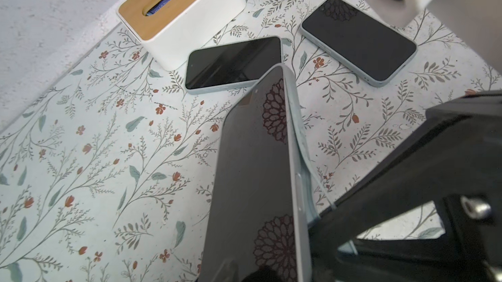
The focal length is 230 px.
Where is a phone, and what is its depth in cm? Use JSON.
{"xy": [369, 48], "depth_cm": 29.8}
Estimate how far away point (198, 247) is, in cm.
25.7
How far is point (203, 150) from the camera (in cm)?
30.1
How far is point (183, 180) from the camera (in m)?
0.292
